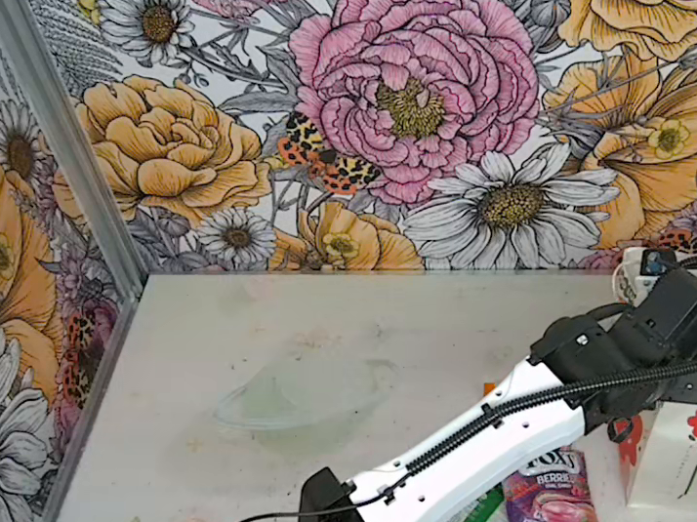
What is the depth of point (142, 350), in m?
1.144
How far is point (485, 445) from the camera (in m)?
0.543
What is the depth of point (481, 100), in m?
1.029
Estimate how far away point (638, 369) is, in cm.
55.9
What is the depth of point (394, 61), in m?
0.982
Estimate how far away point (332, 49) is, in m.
0.967
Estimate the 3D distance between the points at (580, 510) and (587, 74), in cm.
57.8
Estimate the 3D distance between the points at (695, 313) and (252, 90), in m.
0.703
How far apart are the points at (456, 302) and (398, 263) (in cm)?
12.9
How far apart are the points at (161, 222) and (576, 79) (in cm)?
67.7
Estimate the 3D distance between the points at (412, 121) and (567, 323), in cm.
56.9
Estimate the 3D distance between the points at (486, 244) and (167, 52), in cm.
54.5
